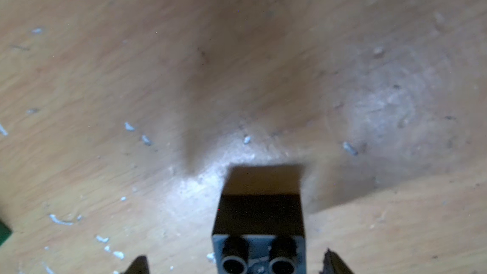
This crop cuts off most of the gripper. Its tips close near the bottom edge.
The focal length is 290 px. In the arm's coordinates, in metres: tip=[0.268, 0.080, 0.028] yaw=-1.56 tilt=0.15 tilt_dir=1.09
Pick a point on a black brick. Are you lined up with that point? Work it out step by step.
Black brick: at (259, 269)
Spot straight below the gripper: (230, 270)
Error right in the picture ~ 0.009 m
Error up in the picture ~ -0.001 m
Picture right, in the arm's axes = (cos(yaw), sin(yaw)) = (cos(-1.56), sin(-1.56)) = (0.011, -1.000)
Picture up, in the arm's axes = (-sin(yaw), cos(yaw)) = (1.000, 0.011)
Move = error right * picture right + error up * picture up = 0.009 * (0.011, -1.000) + (-0.001) * (1.000, 0.011) = (-0.001, -0.009) m
New position = tip + move = (0.268, 0.080) + (-0.001, -0.009) = (0.267, 0.071) m
Length of the move = sqrt((-0.001)**2 + (-0.009)**2) = 0.009 m
Lined up (within 0.02 m)? 0.009 < 0.02, so yes
